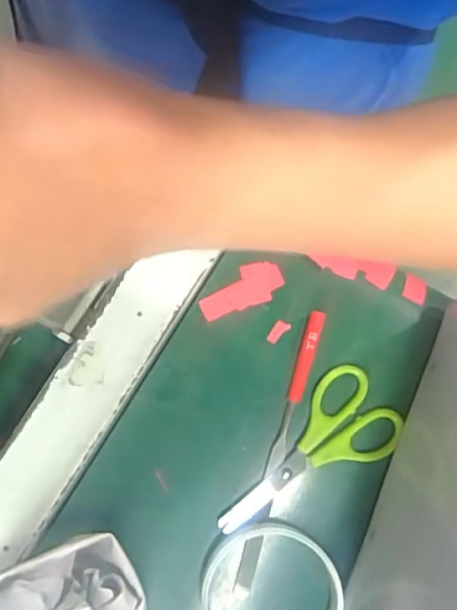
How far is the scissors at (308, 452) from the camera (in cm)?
35.9
